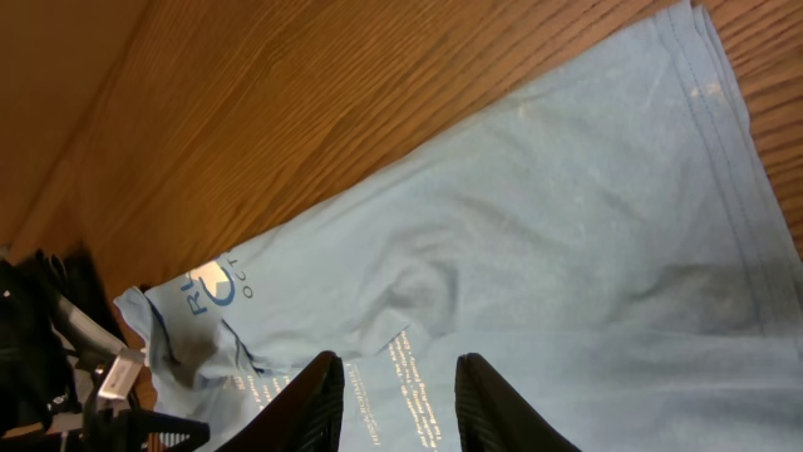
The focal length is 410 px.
To grasp the cloth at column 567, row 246, the jaws have to slide right.
Moving straight along its axis, the tool tip reaches the level of the cloth after 6 in.
